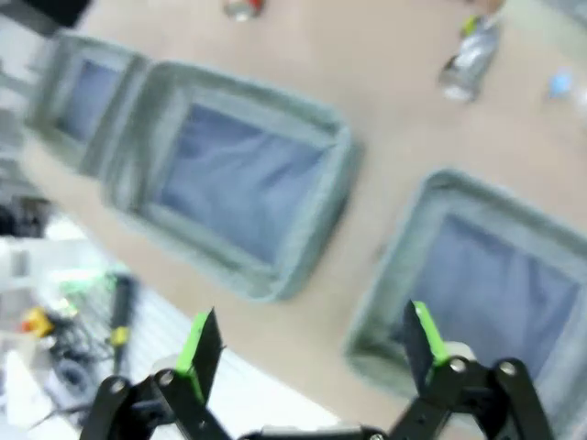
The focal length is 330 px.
Find the distance between the surface at (562, 295) and the camera. Use centimeters. It's roughly 29.5cm from the lens.
Say the depth of the crushed dark can at pixel (468, 60). Use centimeters. Roughly 31.8cm.
Please tell me the depth of the counter at pixel (368, 64) as seen from the camera. Use centimeters. It's 39.8cm away.
Depth to the surface at (580, 243), please. Use centimeters. 25.2cm.
Compute the depth difference, the surface at (347, 46) minus the surface at (474, 242). Use centimeters. Around 7.2cm deeper.
distance the crushed dark can at pixel (468, 60) and the counter at pixel (368, 64)
Use centimeters. Estimated: 13.3cm.
